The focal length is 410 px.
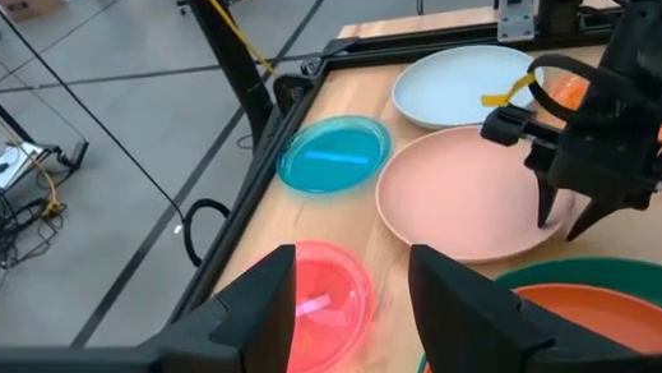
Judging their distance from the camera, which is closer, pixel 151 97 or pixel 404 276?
pixel 404 276

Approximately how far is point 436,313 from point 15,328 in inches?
88.52

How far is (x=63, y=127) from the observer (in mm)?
3119

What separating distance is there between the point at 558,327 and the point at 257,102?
1706mm

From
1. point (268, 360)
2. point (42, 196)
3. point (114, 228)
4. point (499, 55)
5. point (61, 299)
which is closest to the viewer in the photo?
point (268, 360)

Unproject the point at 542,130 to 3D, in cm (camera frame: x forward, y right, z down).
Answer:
(36.2, 18.2, -4.8)

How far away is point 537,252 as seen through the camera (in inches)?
15.64

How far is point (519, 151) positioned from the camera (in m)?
0.50

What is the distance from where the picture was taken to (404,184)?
509mm

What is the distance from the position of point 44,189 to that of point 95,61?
2130mm

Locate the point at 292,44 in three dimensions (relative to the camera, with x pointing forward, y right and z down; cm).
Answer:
(329.0, -30.6, -112.3)

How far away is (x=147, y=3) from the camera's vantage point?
5.15 meters

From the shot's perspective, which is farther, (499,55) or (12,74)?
(12,74)

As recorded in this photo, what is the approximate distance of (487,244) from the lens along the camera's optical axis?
1.365 feet

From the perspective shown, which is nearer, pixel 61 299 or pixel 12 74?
pixel 61 299

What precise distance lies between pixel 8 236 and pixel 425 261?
9.328 ft

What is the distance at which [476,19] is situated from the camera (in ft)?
2.48

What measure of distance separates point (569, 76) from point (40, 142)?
346.8 centimetres

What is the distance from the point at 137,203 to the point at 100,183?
0.45 metres

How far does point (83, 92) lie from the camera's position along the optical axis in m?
3.58

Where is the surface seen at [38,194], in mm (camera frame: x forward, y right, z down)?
(2497, -1825, 52)

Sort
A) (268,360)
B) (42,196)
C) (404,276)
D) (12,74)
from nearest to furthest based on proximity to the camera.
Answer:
(268,360)
(404,276)
(42,196)
(12,74)

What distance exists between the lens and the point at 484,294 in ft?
0.25
